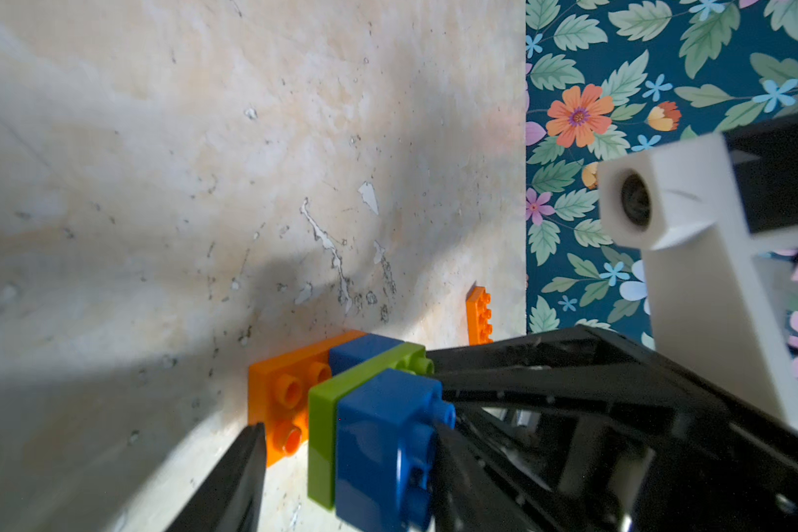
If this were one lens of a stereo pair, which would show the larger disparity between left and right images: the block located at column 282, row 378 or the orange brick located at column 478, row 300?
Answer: the block
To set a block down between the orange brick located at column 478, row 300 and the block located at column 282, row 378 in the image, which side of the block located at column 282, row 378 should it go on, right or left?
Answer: right
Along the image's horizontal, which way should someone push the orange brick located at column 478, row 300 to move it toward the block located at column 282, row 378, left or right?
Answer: left
